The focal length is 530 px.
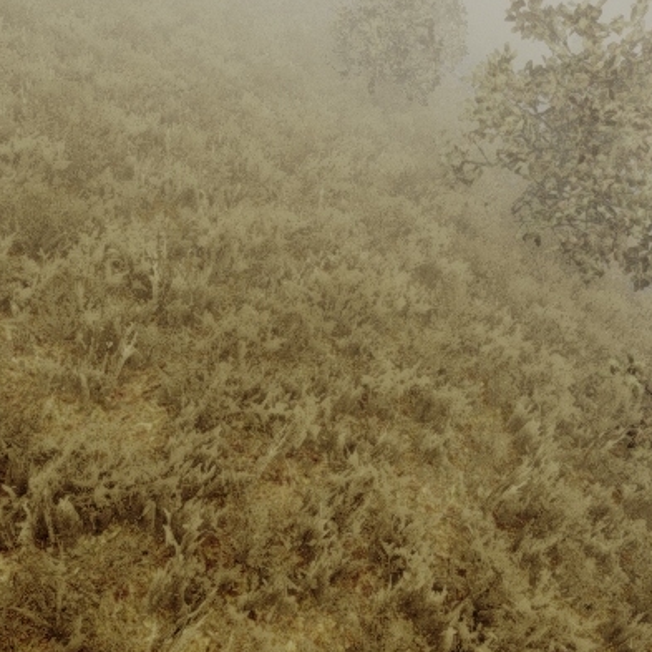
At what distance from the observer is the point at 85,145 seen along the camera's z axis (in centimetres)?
495

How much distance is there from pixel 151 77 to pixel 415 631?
6892 millimetres

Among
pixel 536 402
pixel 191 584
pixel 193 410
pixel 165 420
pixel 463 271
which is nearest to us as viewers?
pixel 191 584

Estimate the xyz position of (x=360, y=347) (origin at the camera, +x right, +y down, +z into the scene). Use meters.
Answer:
(0.31, 0.16, 4.50)

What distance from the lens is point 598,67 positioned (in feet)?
19.9

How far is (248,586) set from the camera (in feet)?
10.5

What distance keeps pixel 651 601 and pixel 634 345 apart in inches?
130

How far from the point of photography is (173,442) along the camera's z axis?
11.0 ft

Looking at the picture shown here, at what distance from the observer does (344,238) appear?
18.6 ft

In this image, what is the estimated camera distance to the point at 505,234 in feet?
23.5

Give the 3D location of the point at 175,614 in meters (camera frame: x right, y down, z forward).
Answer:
(-0.74, 1.44, 2.97)

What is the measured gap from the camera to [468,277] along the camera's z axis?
6.05m

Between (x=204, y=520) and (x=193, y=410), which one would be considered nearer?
(x=204, y=520)

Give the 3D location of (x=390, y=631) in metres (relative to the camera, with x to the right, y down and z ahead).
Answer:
(0.34, 1.50, 2.80)

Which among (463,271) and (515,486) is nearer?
(515,486)

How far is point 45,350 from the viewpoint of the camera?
3.85m

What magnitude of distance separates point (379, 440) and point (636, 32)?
6349mm

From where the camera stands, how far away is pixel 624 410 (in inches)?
201

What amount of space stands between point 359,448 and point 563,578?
5.36 feet

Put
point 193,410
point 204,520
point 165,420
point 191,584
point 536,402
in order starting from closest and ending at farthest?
1. point 191,584
2. point 204,520
3. point 193,410
4. point 165,420
5. point 536,402

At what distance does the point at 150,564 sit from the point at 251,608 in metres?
0.59

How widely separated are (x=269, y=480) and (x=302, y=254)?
262cm

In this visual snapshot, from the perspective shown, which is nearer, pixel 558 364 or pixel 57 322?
pixel 57 322
